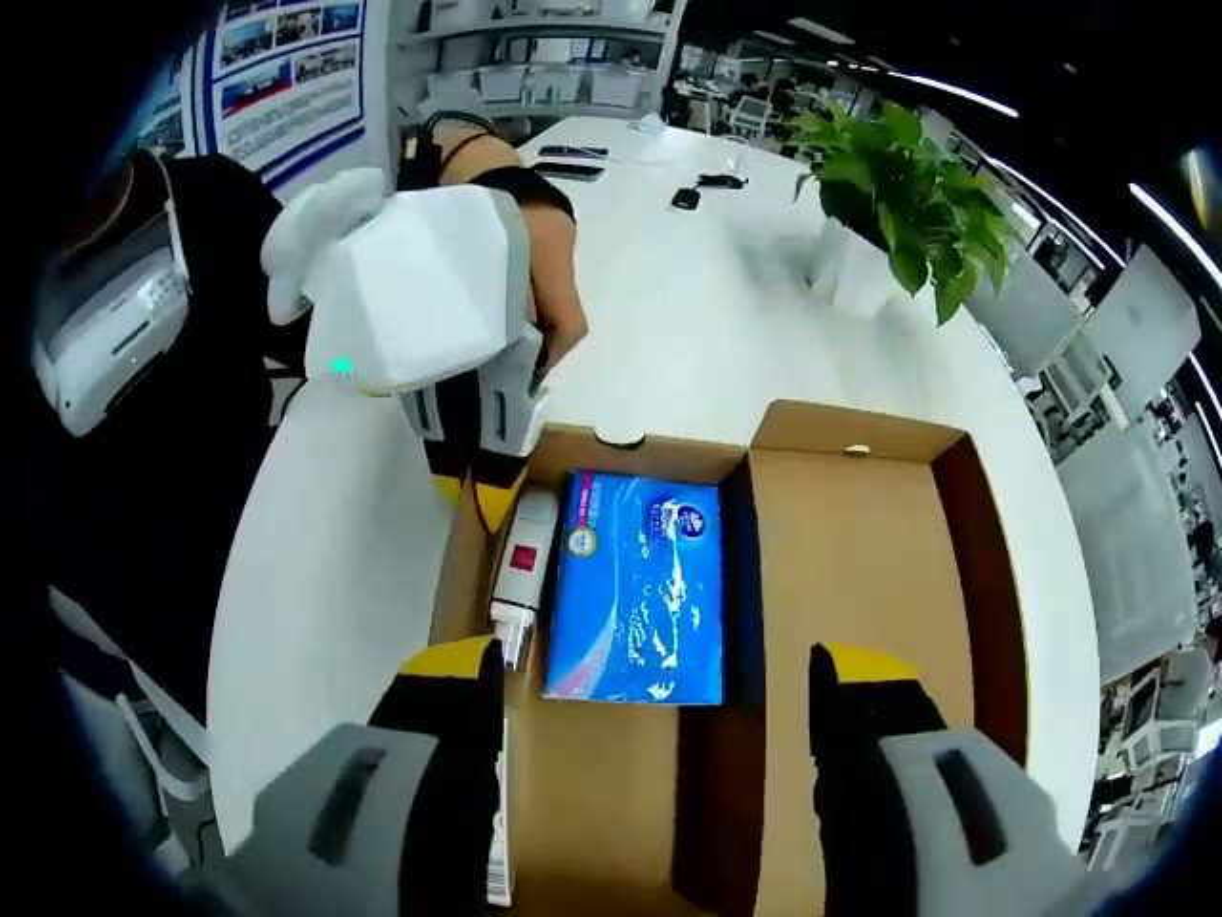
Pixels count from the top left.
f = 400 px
Judging by the image, how wide do you think the blue pack is?
Answer: Roughly 9.3 centimetres.
What's the 3D distance the box seen at (863, 535) to the green plant seen at (905, 195)?
Answer: roughly 43.0 centimetres
Can you see whether the red label seen at (524, 554) or the box seen at (863, 535) is farther from the camera?
Answer: The red label, I'd say.
